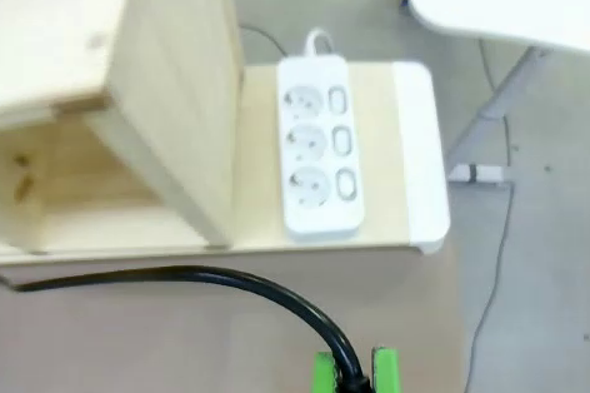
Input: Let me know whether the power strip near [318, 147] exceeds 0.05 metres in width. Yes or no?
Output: yes
